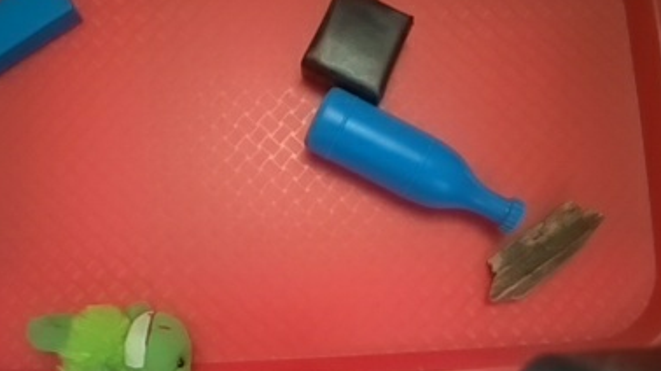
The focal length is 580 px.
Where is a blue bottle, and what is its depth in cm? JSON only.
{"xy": [352, 133], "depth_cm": 29.3}
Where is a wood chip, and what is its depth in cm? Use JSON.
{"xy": [537, 251], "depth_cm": 30.8}
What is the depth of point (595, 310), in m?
0.314
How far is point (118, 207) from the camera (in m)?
0.311
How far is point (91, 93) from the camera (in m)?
0.316
